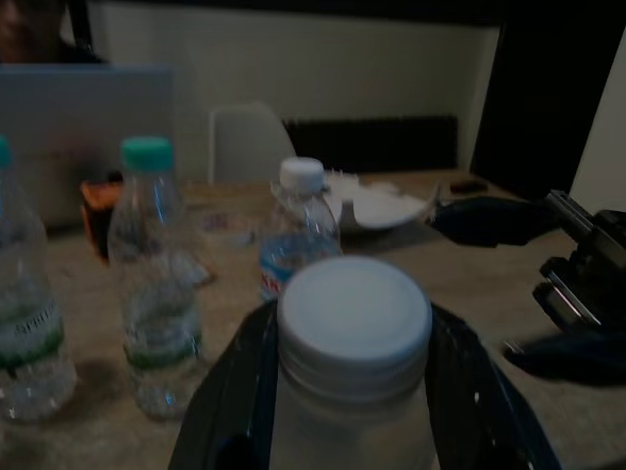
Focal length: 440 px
Prompt: Need depth of the spot at column 262, row 406 from the camera. [mm] Format: JSON
Response: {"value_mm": 76}

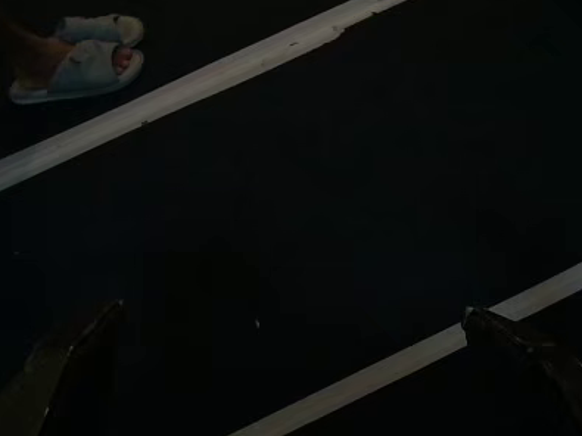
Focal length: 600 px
Prompt: Need depth of the spot at column 83, row 156 from the camera. [mm] Format: JSON
Response: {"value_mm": 689}

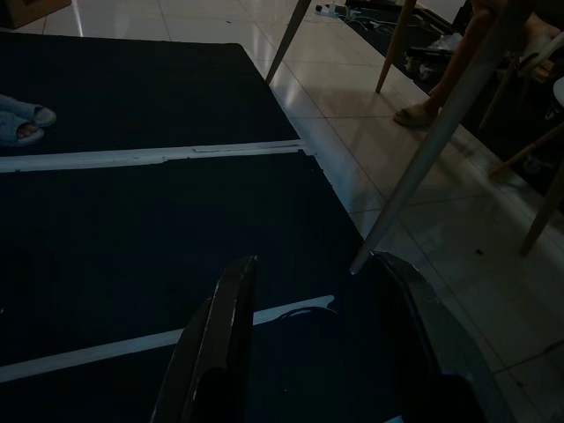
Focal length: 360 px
Prompt: Need depth of the spot at column 168, row 148 from the camera. [mm] Format: JSON
Response: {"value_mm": 714}

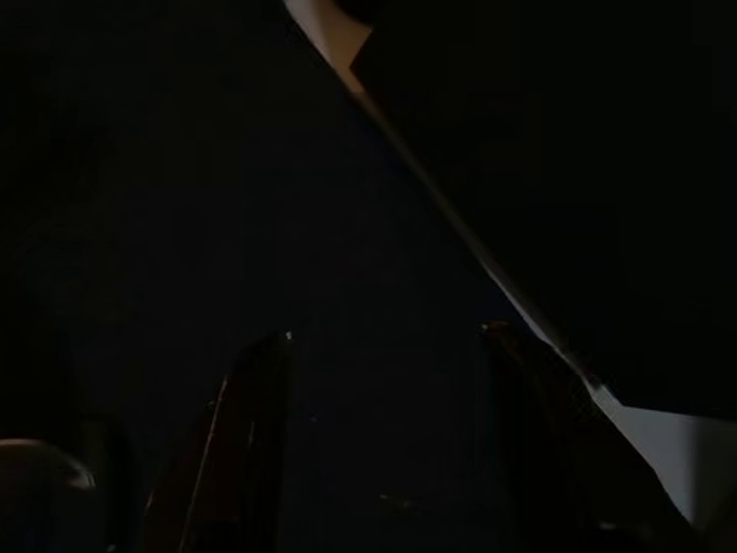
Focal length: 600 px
Prompt: Need depth of the spot at column 552, row 363 from the camera. [mm] Format: JSON
Response: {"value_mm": 92}

